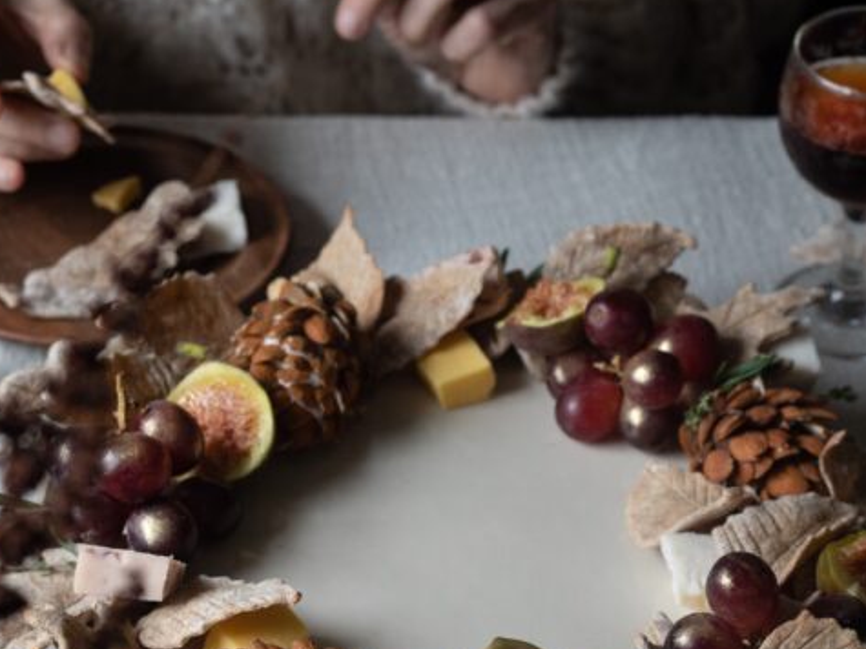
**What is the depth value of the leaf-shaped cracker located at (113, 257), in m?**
Depth: 1.124 m.

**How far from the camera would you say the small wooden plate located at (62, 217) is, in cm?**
Looks like 117.0 cm.

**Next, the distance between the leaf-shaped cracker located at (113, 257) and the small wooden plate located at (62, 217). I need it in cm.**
approx 5.8 cm

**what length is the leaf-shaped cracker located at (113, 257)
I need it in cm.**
My estimate is 8.8 cm.

